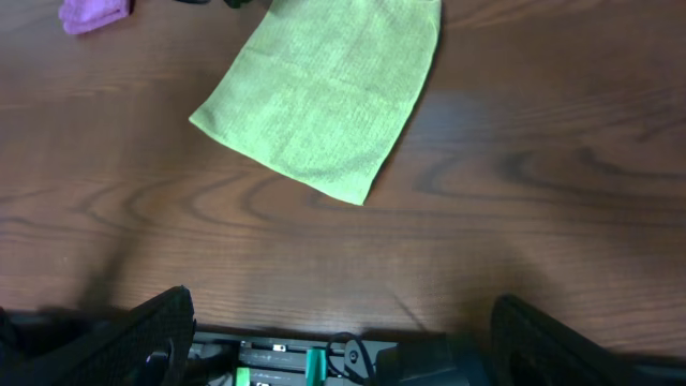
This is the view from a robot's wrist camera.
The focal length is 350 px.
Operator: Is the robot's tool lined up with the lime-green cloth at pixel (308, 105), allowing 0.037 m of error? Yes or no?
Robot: No
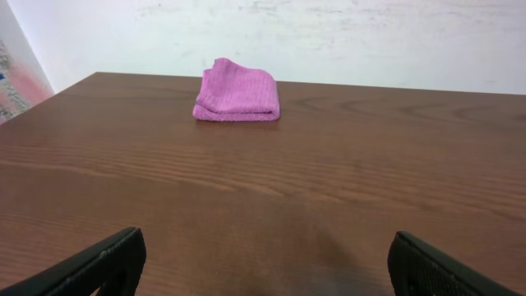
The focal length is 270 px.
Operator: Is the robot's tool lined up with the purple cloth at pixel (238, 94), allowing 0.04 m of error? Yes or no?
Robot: No
